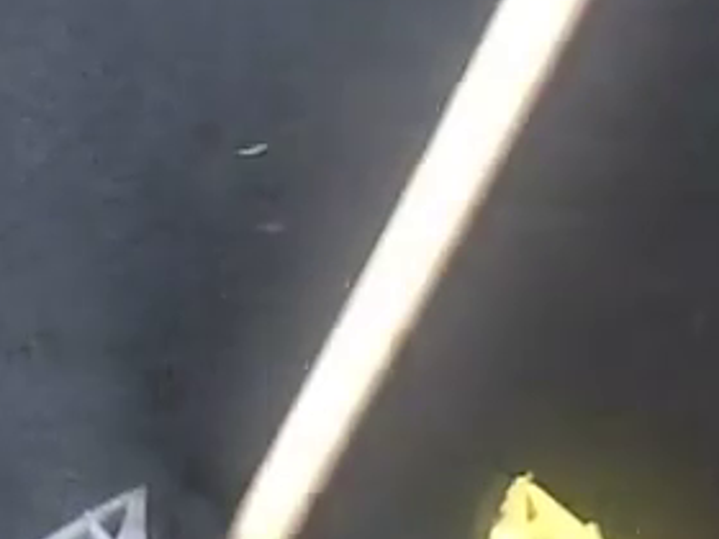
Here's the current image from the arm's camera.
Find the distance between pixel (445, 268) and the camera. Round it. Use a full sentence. The camera's distance to pixel (445, 268) comes out to 12 cm.
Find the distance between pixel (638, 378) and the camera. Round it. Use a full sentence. The camera's distance to pixel (638, 378) comes out to 12 cm.
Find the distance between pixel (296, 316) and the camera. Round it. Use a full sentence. The camera's distance to pixel (296, 316) comes out to 12 cm.
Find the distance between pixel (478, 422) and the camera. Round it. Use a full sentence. The camera's distance to pixel (478, 422) comes out to 13 cm.
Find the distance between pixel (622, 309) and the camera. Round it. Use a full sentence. The camera's distance to pixel (622, 309) comes out to 12 cm.
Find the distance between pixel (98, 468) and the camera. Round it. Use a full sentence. The camera's distance to pixel (98, 468) comes out to 13 cm.
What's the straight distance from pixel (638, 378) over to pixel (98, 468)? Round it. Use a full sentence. The Euclidean distance from pixel (638, 378) to pixel (98, 468) measures 6 cm.
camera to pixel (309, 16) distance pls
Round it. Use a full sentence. In camera coordinates, pixel (309, 16) has a depth of 12 cm.
